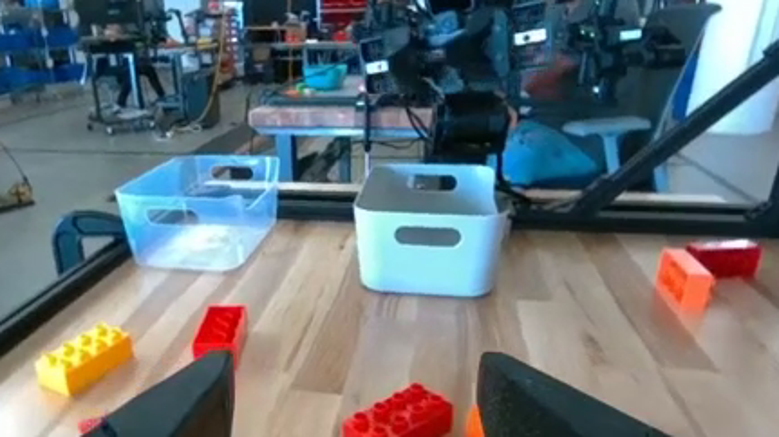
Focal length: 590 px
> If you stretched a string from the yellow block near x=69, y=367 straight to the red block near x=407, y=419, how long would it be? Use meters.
I get 0.237 m.
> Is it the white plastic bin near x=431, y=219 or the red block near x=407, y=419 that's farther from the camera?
The white plastic bin.
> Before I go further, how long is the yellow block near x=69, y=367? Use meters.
I'd say 0.067 m.
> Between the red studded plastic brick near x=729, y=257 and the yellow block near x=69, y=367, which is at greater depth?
I think the red studded plastic brick.
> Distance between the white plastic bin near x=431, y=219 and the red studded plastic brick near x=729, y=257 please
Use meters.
Approximately 0.303 m.
